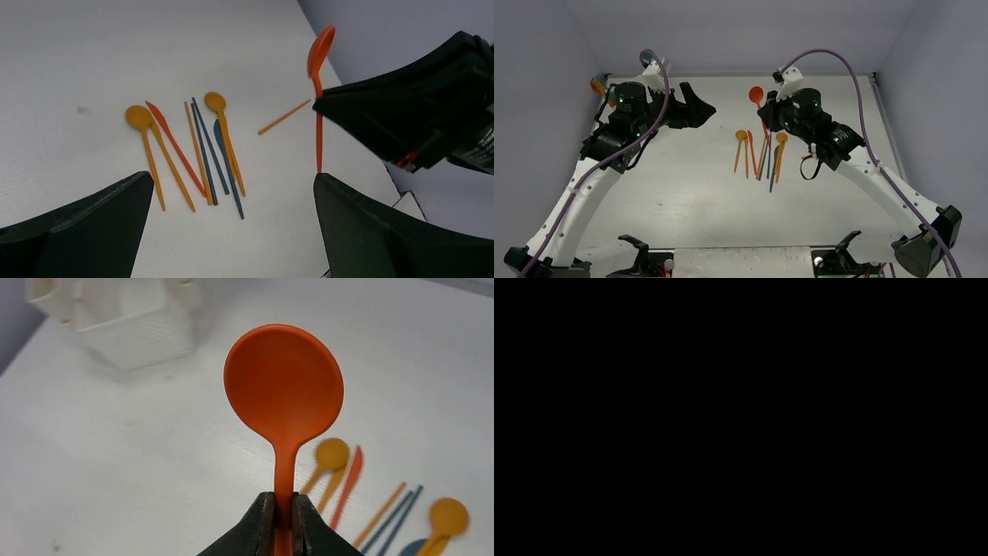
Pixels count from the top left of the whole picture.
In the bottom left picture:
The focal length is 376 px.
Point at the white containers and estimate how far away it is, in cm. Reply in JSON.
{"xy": [124, 289], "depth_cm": 62.1}
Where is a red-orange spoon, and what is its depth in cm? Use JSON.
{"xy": [283, 389], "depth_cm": 13.0}
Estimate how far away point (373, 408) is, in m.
0.470
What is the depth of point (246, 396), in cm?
13.2
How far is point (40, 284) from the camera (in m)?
0.478
